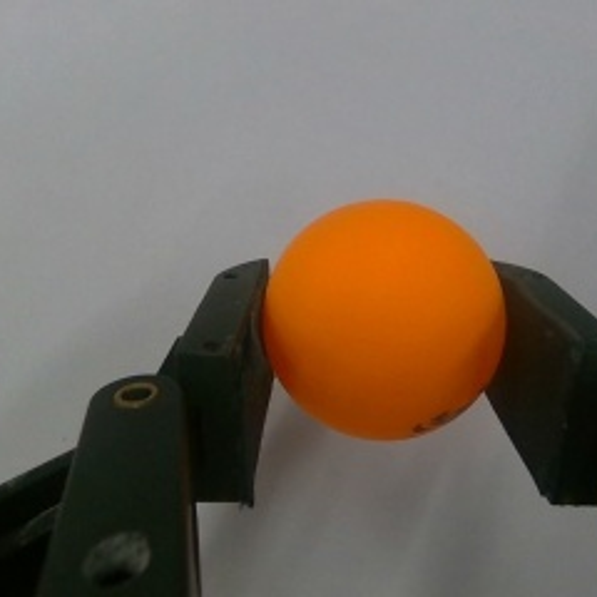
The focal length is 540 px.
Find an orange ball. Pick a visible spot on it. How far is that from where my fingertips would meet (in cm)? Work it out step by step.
Where the fingertips would meet: at (369, 308), depth: about 11.2 cm
Orange ball: at (384, 297), depth: about 8.5 cm
Ahead = object depth - fingertip depth = 8.5 - 11.2 = -2.7 cm
Right of the fingertips: about 0.0 cm
Down from the fingertips: about -0.2 cm
Distance = sqrt(ahead^2 + right^2 + down^2) = sqrt((-2.7)^2 + 0.0^2 + (-0.2)^2) = 2.7 cm
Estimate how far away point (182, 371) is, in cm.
7.7
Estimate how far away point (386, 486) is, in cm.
13.1
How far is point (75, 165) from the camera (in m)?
0.155
